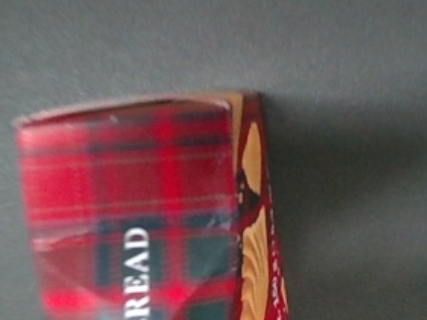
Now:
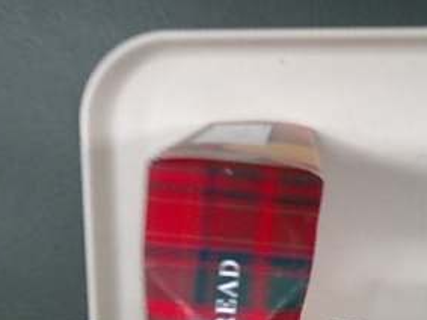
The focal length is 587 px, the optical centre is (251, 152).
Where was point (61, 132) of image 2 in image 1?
out of view
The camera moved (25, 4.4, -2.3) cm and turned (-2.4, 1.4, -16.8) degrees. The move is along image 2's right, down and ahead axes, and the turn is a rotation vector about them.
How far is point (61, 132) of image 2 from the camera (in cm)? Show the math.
In image 1: out of view, so can't triangulate
Depth ≈ 23.3 cm
